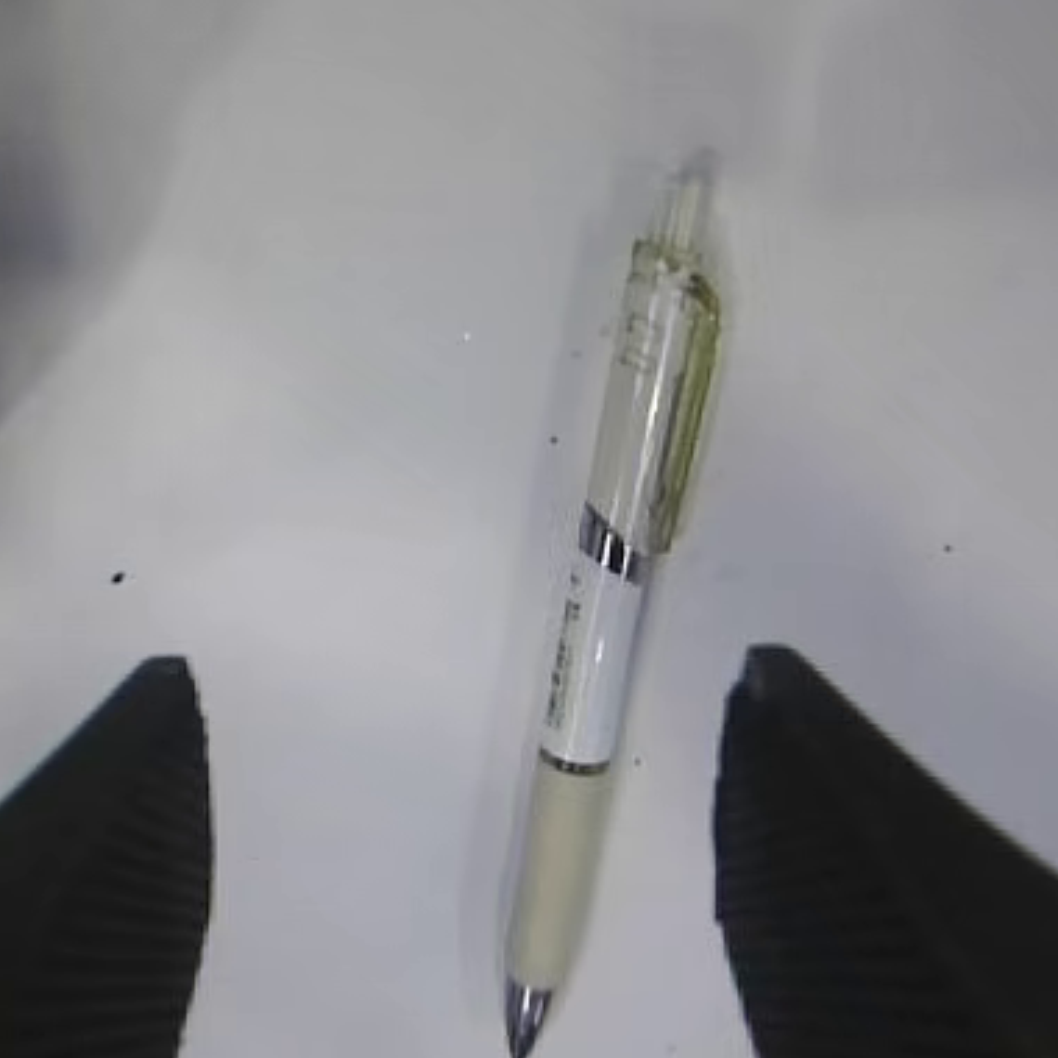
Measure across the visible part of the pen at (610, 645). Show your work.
Actual span: about 14.6 cm
Endpoints: (537, 1037), (699, 170)
Span in pixels = sqrt((699 - 537)^2 + (1037 - 170)^2) = 882 px
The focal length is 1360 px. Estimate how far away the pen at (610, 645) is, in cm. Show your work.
Distance from the camera = focal length * actual span / span in pixels = 1360 * 14.6 / 882 = 22.5 cm
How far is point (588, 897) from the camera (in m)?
0.232
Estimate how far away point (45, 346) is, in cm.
23.9
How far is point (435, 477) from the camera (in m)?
0.229
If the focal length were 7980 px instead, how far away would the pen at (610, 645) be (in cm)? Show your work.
Distance from the camera = focal length * actual span / span in pixels = 7980 * 14.6 / 882 = 132.1 cm
